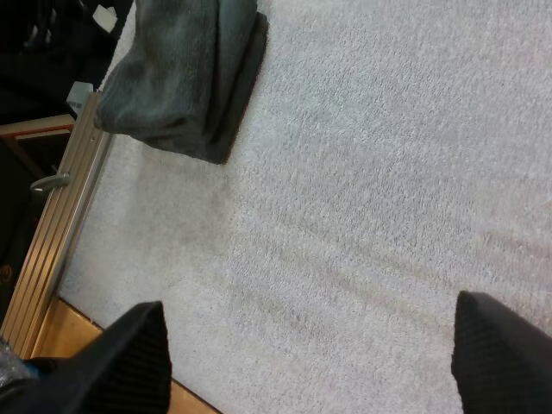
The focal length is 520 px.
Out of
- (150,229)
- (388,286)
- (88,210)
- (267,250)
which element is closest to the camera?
(388,286)

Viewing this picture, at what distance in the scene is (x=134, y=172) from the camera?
2.053ft

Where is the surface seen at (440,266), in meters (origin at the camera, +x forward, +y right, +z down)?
(0.380, 0.114, 0.037)

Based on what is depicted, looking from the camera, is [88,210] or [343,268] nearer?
[343,268]

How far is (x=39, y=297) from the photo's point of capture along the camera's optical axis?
661mm

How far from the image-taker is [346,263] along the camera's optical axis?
427 mm

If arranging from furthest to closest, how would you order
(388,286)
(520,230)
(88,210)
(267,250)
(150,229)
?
(88,210) > (150,229) > (267,250) > (388,286) > (520,230)

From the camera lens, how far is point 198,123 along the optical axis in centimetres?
49.7

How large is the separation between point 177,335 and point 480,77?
1.173 feet

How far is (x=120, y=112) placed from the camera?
544 millimetres

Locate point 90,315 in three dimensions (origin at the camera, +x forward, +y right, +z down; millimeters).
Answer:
(615, -222, 117)

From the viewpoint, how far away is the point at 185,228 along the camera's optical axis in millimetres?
550

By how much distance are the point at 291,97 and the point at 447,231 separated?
0.21 m

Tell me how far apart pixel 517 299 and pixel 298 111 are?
0.25m

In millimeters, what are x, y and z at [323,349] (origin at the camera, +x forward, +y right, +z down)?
(421, 33, 108)

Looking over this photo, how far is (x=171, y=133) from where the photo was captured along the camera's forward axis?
529 millimetres

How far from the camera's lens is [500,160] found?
1.217 ft

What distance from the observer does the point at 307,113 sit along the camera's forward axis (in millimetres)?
487

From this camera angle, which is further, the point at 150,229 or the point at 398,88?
the point at 150,229

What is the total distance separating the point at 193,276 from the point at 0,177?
0.78 metres

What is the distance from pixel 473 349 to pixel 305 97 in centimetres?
41.8

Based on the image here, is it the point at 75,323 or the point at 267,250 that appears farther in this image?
the point at 75,323
